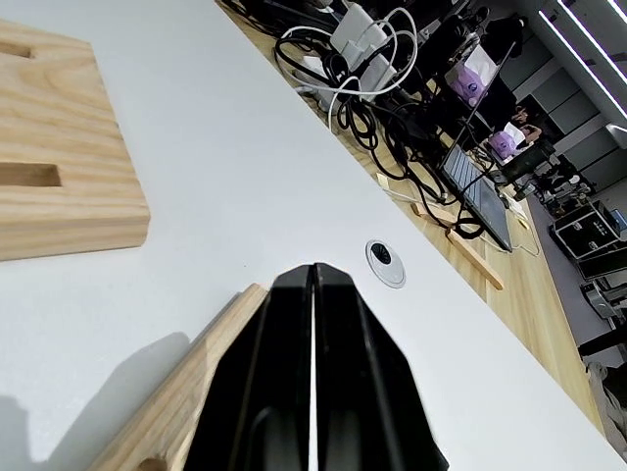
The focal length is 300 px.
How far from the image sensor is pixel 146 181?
191mm

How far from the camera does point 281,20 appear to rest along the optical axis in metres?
0.490

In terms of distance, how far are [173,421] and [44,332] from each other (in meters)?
0.066

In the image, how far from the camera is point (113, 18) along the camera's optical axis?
25.3 centimetres

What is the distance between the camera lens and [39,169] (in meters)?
0.131

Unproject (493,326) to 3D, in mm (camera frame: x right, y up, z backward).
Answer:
(235, -96, -389)

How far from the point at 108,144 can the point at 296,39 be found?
45.3 centimetres

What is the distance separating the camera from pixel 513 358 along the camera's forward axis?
1.238ft

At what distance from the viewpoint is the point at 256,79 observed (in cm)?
34.6

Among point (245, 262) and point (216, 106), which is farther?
point (216, 106)

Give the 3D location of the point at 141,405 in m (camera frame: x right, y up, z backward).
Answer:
(-0.076, -0.068, -0.132)

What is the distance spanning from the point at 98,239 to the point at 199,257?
53 mm

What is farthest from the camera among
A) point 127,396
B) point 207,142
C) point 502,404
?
point 502,404

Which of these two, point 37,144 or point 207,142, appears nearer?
point 37,144

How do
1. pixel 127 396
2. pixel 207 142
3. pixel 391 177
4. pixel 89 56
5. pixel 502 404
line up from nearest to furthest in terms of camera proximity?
pixel 127 396 → pixel 89 56 → pixel 207 142 → pixel 502 404 → pixel 391 177

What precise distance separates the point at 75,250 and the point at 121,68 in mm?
167

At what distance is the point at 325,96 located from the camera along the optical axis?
431 millimetres

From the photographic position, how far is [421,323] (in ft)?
0.968

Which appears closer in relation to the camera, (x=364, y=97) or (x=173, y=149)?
(x=173, y=149)

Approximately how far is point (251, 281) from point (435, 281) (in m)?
0.247

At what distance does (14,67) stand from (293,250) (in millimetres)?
188

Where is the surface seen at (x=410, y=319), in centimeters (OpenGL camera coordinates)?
(9.4, -6.4, -28.8)

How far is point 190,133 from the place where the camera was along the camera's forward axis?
0.237 metres
